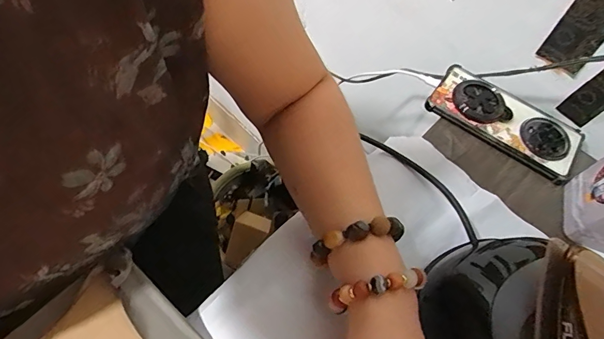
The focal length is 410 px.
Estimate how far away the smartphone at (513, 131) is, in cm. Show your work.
Opposite edges: (438, 84), (574, 162)
Real size across the view: about 17.5 cm
Size in the image = sqrt((574 - 438)^2 + (162 - 84)^2) = 157 px
Depth = focal length * real size / size in the image = 410 * 17.5 / 157 = 45.7 cm
